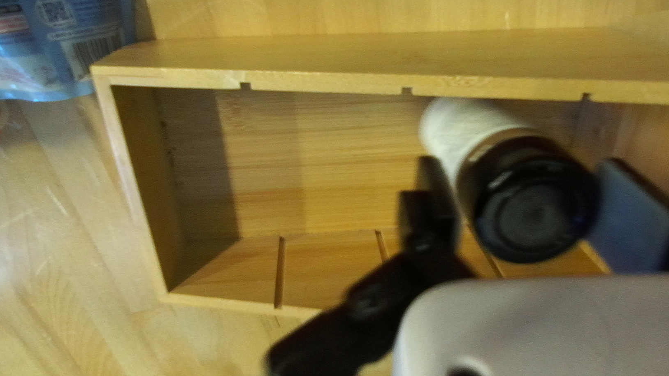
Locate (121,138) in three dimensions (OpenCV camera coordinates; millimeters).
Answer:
(-92, -21, 188)

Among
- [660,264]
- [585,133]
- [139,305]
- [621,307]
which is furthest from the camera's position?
[139,305]

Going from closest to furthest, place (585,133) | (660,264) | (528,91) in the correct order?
(660,264), (528,91), (585,133)

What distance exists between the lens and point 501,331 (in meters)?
0.079

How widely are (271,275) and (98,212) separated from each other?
0.384 ft

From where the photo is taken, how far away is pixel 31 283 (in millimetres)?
291

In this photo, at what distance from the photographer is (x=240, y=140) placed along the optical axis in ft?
0.795

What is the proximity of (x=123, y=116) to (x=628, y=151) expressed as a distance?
0.242 m

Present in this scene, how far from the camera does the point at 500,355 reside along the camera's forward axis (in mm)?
74

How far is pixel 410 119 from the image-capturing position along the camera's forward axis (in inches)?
9.53

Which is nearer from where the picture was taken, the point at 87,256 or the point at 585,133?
the point at 585,133

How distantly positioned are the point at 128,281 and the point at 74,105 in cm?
12.3

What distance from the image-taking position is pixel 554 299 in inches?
3.35

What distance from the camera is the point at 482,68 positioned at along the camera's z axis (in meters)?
0.161

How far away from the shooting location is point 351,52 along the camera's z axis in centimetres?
18.9

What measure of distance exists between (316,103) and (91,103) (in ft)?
0.397

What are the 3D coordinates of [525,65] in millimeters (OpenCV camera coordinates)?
(74, -47, 163)

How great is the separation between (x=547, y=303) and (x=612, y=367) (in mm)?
18

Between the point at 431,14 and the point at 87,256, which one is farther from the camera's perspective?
the point at 87,256

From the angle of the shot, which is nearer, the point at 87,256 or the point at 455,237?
the point at 455,237

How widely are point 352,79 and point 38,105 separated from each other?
18.1 centimetres

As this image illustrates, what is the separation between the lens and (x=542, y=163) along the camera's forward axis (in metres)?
0.137

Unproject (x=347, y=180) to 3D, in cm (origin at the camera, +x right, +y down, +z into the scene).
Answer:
(0.8, -0.4, 25.8)
